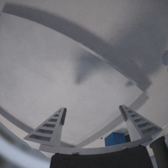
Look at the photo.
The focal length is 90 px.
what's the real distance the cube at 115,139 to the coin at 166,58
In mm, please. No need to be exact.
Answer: Looks like 194 millimeters.
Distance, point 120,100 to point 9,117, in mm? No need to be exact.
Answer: roughly 290 millimeters
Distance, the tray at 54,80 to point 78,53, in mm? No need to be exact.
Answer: Roughly 51 millimeters in a straight line.
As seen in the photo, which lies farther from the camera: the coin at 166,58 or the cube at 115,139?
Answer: That would be the cube.
